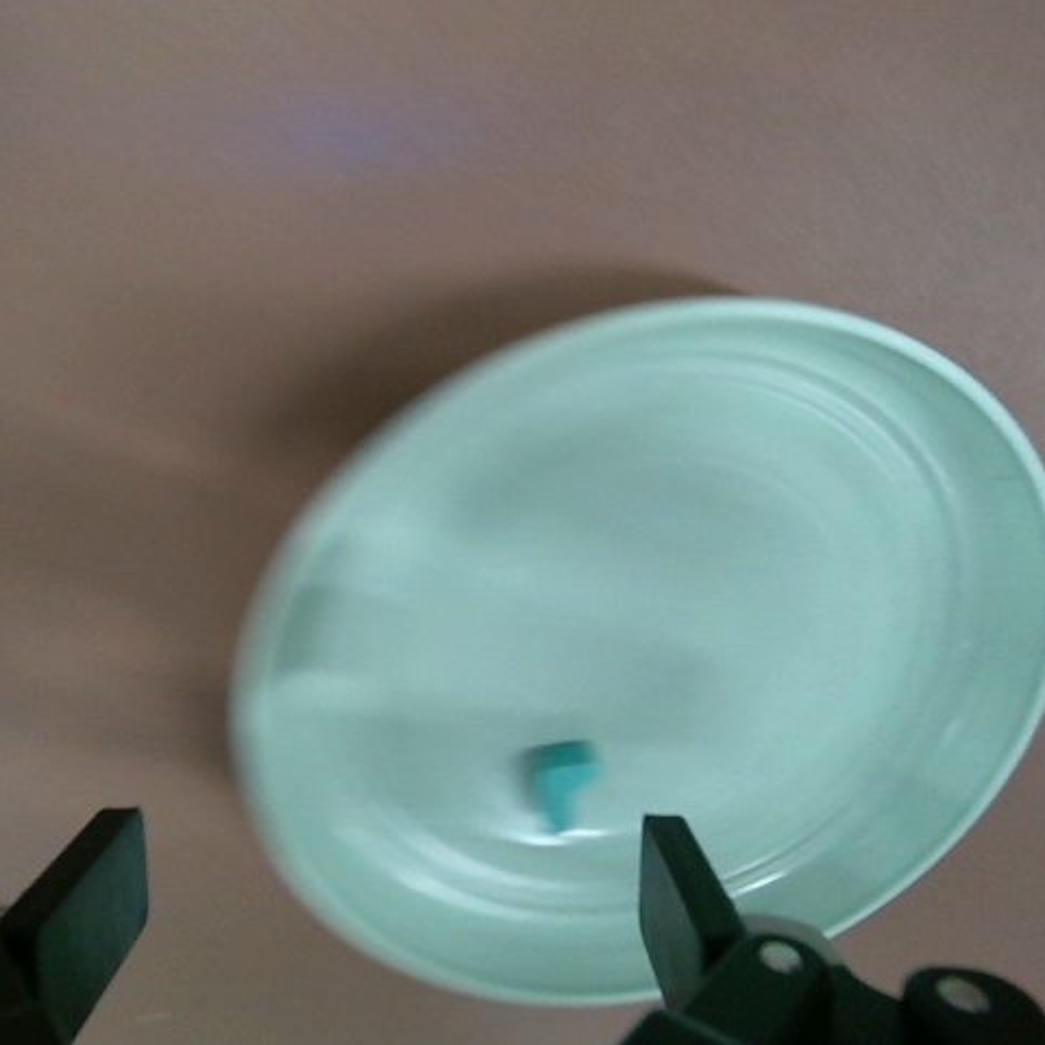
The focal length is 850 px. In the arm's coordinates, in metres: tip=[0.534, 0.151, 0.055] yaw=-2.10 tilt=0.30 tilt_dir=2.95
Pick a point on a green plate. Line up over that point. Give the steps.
Green plate: at (800, 525)
Spot straight below the gripper: (390, 696)
Error right in the picture ≈ 0.100 m
Error up in the picture ≈ 0.039 m
Picture right, in the arm's axes = (cos(yaw), sin(yaw)) = (cos(-2.10), sin(-2.10)) = (-0.505, -0.863)
Picture up, in the arm's axes = (-sin(yaw), cos(yaw)) = (0.863, -0.505)
Move = error right × picture right + error up × picture up = 0.100 × (-0.505, -0.863) + 0.039 × (0.863, -0.505) = (-0.017, -0.106) m
Target = tip + move = (0.534, 0.151) + (-0.017, -0.106) = (0.517, 0.045) m
Length of the move = √((-0.017)² + (-0.106)²) = 0.107 m
Lined up to begin with (within 0.02 m)? 0.107 ≥ 0.02, so no
